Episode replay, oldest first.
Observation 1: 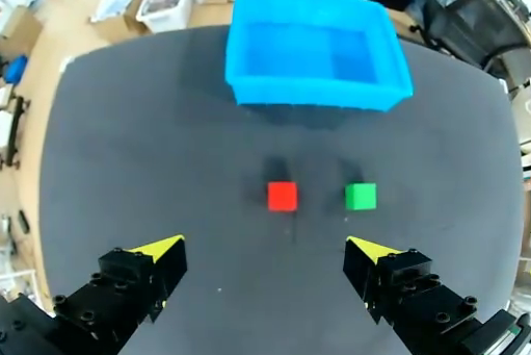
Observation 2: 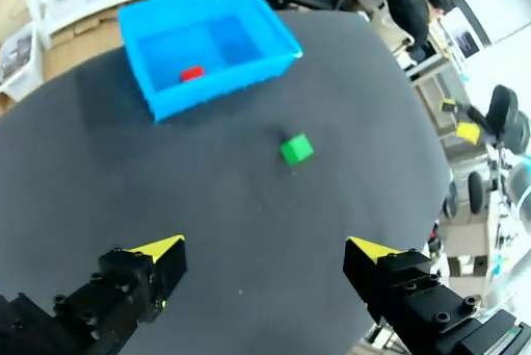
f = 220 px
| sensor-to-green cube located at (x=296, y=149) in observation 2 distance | 301 mm |
